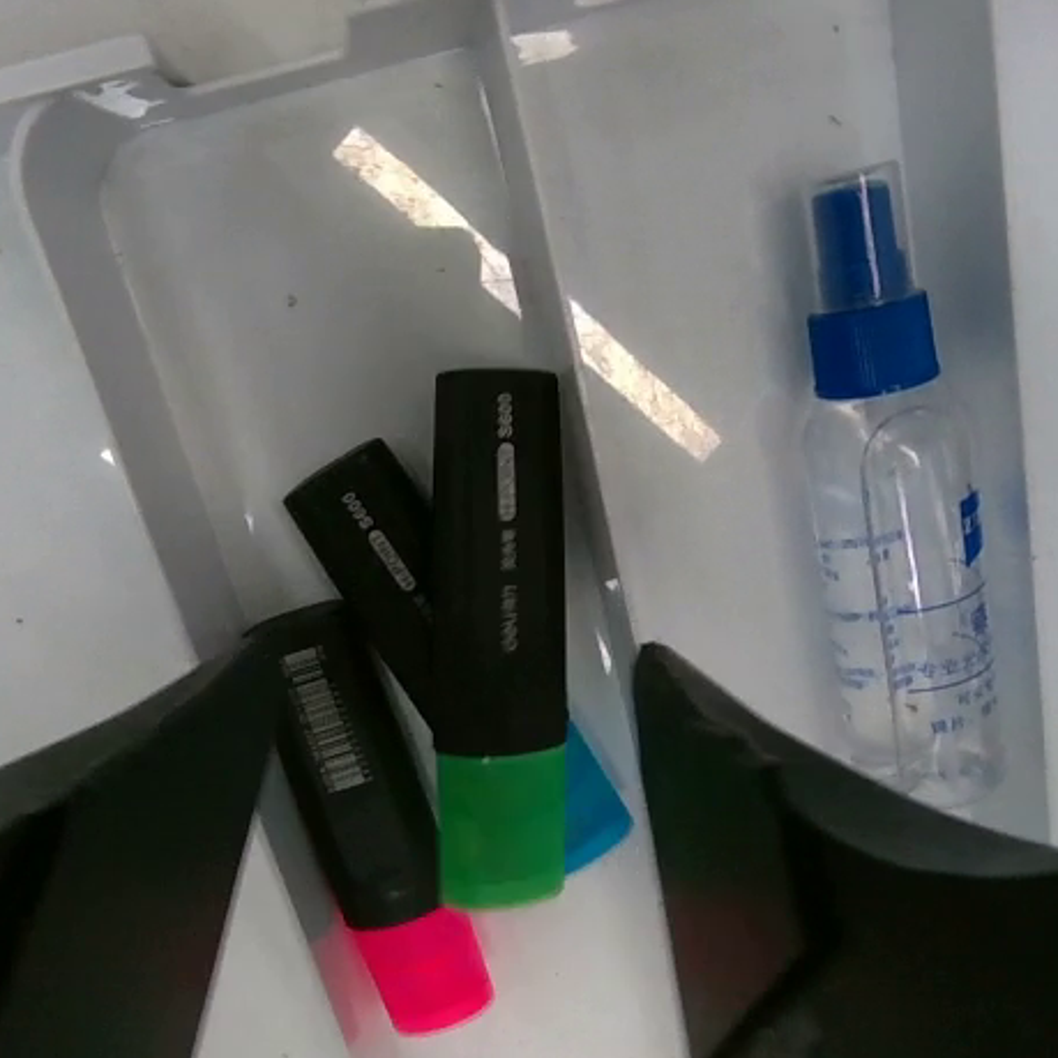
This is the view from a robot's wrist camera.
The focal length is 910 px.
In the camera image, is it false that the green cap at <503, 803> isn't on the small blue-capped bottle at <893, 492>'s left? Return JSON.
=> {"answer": "yes"}
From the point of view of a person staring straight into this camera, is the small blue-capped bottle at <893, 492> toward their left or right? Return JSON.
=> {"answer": "left"}
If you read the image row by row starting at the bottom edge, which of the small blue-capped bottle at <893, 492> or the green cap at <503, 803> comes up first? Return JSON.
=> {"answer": "the green cap"}
